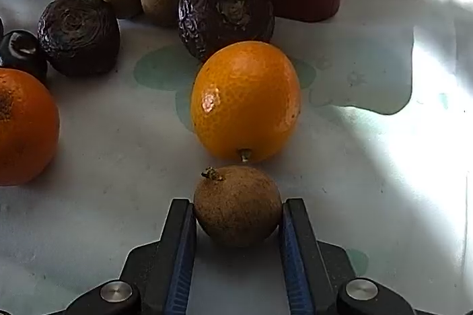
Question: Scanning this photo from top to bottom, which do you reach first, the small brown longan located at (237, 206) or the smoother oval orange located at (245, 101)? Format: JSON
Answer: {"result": "the smoother oval orange"}

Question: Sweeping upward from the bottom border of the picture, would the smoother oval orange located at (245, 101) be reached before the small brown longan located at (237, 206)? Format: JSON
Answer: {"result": "no"}

